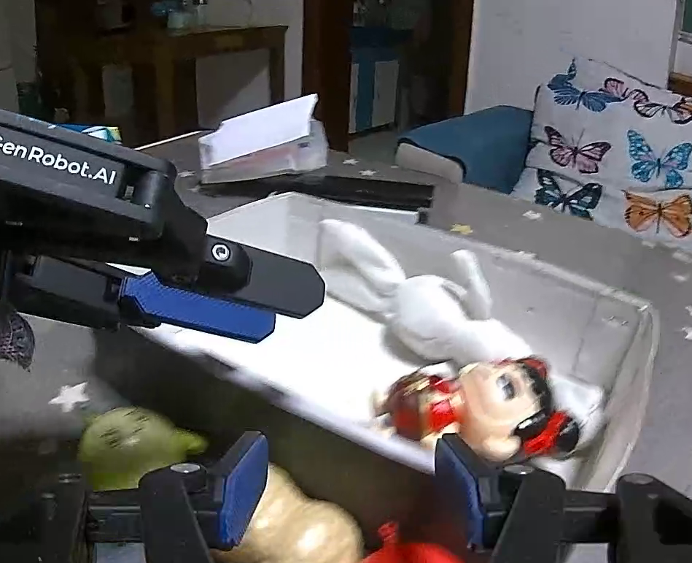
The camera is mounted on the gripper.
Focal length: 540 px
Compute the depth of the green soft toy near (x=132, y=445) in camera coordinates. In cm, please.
Maybe 21.3 cm.
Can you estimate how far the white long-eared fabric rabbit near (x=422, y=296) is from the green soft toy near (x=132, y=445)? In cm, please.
Roughly 18.7 cm in a straight line.
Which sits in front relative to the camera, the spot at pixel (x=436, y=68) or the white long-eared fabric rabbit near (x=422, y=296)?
Going with the white long-eared fabric rabbit near (x=422, y=296).
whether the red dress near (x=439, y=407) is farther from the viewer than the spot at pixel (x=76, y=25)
no
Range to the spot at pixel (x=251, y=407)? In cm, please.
It's roughly 21.7 cm from the lens.
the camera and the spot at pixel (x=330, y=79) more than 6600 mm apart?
no
